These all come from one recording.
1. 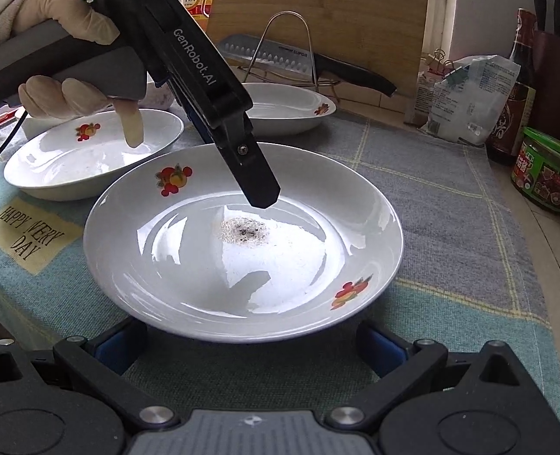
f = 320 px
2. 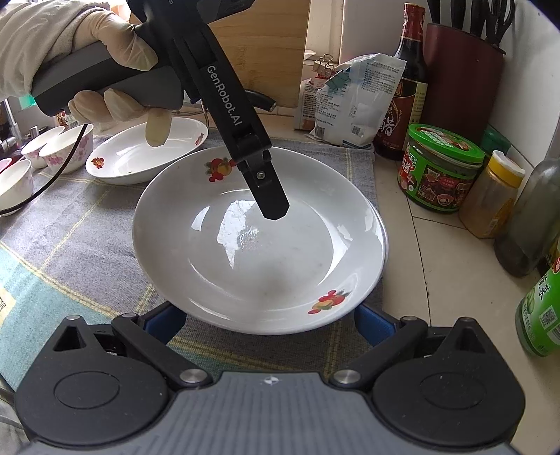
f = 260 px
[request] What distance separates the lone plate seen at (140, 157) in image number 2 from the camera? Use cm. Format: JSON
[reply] {"estimate_cm": 33.5}
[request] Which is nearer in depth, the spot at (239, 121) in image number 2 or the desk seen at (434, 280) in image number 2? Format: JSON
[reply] {"estimate": "spot at (239, 121) in image number 2"}
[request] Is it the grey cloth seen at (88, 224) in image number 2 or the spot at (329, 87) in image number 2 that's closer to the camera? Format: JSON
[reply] {"estimate": "grey cloth seen at (88, 224) in image number 2"}
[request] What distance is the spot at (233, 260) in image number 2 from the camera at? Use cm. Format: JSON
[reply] {"estimate_cm": 17.6}
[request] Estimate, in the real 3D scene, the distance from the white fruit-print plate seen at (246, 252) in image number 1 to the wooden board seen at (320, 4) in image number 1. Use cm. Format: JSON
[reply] {"estimate_cm": 43.8}
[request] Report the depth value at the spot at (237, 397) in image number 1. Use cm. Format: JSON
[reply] {"estimate_cm": 12.3}
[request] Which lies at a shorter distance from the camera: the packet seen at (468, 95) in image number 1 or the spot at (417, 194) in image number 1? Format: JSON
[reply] {"estimate": "spot at (417, 194) in image number 1"}
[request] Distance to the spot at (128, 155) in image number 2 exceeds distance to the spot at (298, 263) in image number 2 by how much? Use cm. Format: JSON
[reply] {"estimate_cm": 16.8}
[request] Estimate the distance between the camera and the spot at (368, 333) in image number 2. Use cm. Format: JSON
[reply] {"estimate_cm": 10.8}
